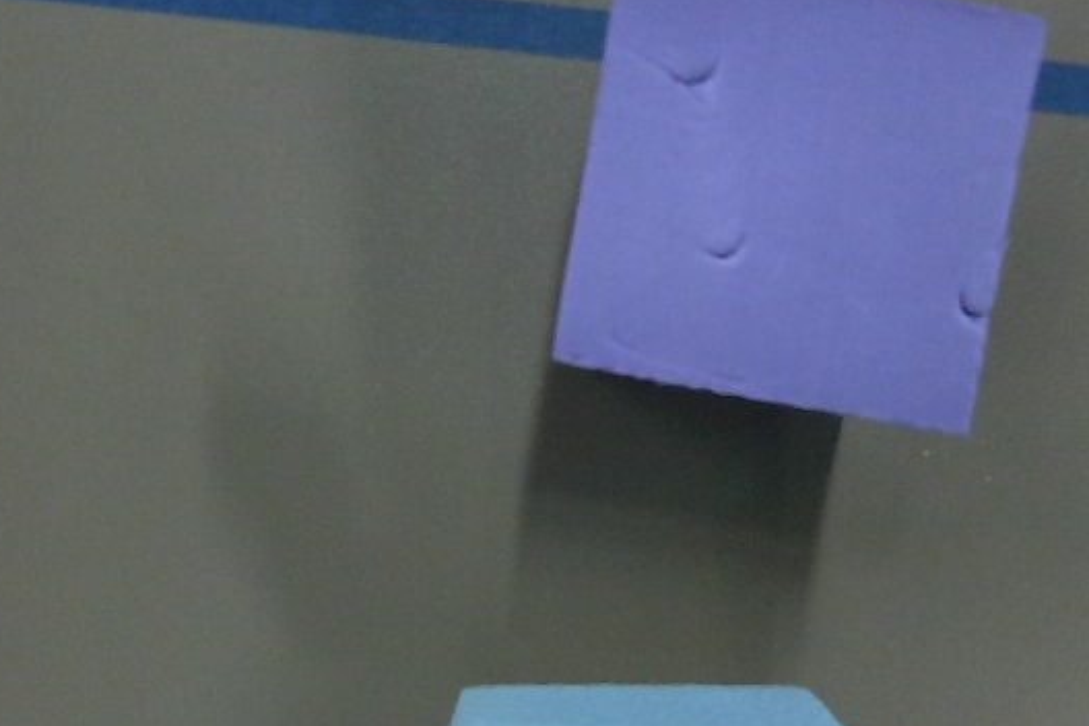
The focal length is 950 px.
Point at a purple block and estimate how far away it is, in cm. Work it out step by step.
Pixel: (790, 236)
Endpoints: (589, 148), (1005, 227)
Size in the image = sqrt((1005 - 589)**2 + (227 - 148)**2) = 423 px
Real size ~ 6.0 cm
Distance from the camera = focal length * real size / size in the image = 950 * 6.0 / 423 = 13.5 cm
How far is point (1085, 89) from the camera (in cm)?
19.2
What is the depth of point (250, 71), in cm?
19.1
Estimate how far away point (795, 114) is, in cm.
13.4
